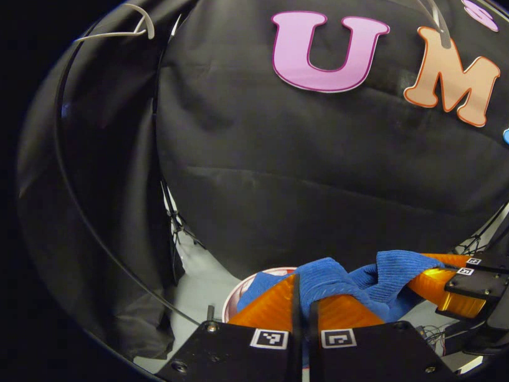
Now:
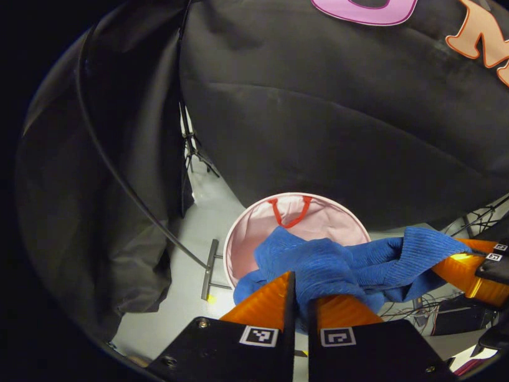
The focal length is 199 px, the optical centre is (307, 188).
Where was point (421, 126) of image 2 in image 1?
[391, 188]
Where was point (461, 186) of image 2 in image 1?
[440, 233]
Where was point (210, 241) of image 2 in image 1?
[206, 307]
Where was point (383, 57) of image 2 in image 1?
[346, 129]
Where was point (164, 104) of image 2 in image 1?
[147, 181]
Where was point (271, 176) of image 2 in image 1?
[255, 250]
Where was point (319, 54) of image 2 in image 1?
[287, 134]
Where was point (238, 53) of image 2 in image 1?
[211, 135]
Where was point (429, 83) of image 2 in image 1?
[393, 145]
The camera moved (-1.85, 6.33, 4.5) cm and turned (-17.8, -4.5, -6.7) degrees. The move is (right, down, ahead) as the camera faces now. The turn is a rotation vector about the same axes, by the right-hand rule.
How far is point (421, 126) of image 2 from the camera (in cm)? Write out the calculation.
Match in image 1: (391, 188)
Lens distortion: too large to triangulate
Depth by eye ≈ 47.4 cm
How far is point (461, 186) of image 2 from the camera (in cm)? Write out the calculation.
Match in image 1: (440, 233)
Lens distortion: too large to triangulate
Depth by eye ≈ 52.7 cm
